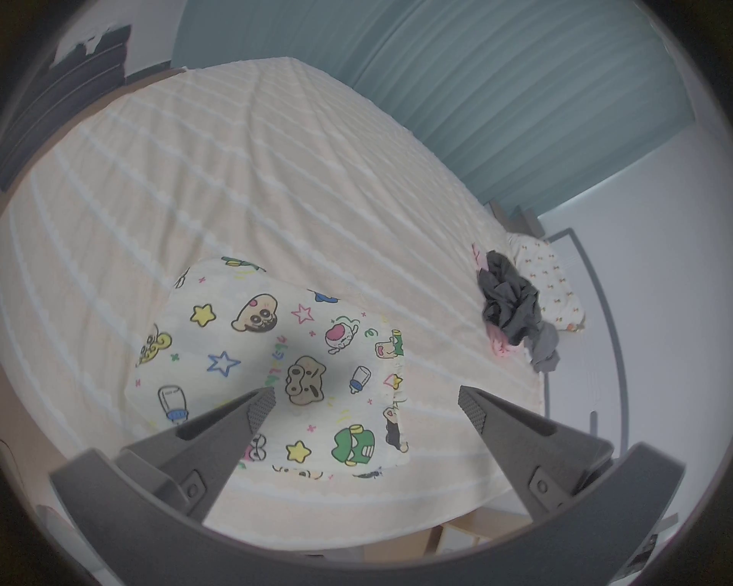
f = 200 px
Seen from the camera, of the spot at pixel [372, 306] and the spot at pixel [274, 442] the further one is the spot at pixel [372, 306].
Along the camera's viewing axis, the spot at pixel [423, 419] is 302 millimetres out.
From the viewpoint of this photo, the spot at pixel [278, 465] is 135 millimetres away.
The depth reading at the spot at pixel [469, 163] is 1147 millimetres.
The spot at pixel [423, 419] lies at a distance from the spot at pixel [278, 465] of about 253 millimetres.
